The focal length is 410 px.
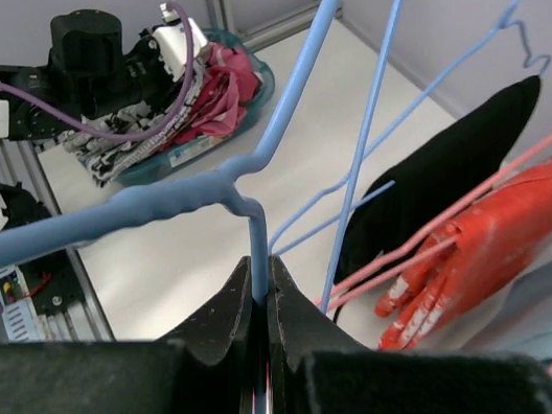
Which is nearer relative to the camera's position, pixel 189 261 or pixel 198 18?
pixel 189 261

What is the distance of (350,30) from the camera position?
93.0 cm

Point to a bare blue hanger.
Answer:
[252,163]

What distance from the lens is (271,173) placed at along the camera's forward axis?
0.731 m

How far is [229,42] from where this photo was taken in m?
0.793

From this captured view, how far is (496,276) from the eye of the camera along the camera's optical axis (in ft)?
1.420

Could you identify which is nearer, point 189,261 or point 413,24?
point 189,261

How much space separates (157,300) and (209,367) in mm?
614

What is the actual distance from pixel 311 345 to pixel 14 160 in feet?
2.834

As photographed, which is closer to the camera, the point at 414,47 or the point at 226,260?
the point at 226,260

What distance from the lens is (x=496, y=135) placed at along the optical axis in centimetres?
44.3

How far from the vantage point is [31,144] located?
79.3 cm

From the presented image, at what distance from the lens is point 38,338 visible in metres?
0.588

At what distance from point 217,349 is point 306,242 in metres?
0.594

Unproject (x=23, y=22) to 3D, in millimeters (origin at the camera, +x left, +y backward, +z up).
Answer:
(412, -657, 301)

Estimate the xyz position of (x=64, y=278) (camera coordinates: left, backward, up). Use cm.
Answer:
(32.8, -62.6, -11.1)

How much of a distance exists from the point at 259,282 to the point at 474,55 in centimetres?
74.4

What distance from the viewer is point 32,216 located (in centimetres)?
55.1
